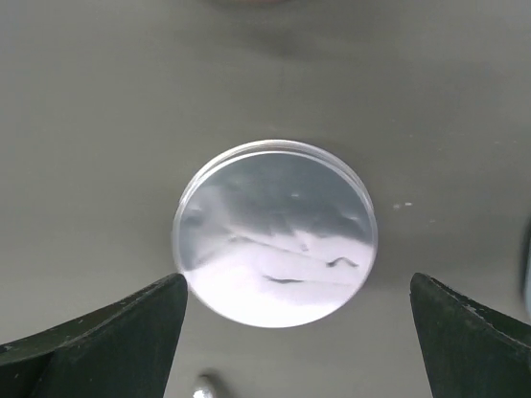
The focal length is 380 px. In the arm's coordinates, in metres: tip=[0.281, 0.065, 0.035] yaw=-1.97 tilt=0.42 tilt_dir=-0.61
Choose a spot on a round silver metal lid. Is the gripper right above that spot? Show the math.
Round silver metal lid: pixel (275, 227)
Where the gripper would land: (293, 257)
Gap right in the image ~ -0.008 m
Gap up in the image ~ 0.014 m
Image right, in the arm's axes = (cos(yaw), sin(yaw)) = (cos(-1.97), sin(-1.97)) = (-0.389, -0.921)
Image up, in the arm's axes = (-sin(yaw), cos(yaw)) = (0.921, -0.389)
Move = gap right * image right + gap up * image up = -0.008 * (-0.389, -0.921) + 0.014 * (0.921, -0.389) = (0.016, 0.002) m
Goal = tip + move = (0.281, 0.065) + (0.016, 0.002) = (0.297, 0.067) m
Length of the move = sqrt(0.016**2 + 0.002**2) = 0.016 m
Lined up (within 0.02 m)? 0.016 < 0.02, so yes
